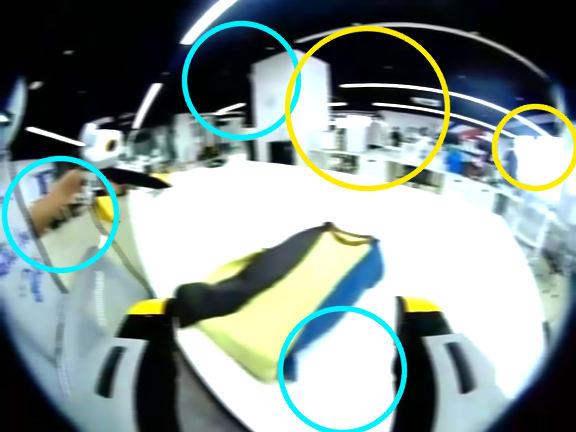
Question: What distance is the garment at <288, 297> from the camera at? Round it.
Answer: 31 cm

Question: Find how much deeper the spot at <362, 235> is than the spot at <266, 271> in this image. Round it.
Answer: 13 cm

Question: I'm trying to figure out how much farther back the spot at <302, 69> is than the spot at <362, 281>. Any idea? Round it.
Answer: 214 cm

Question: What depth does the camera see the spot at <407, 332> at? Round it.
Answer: 6 cm

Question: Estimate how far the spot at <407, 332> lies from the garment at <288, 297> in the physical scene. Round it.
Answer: 27 cm

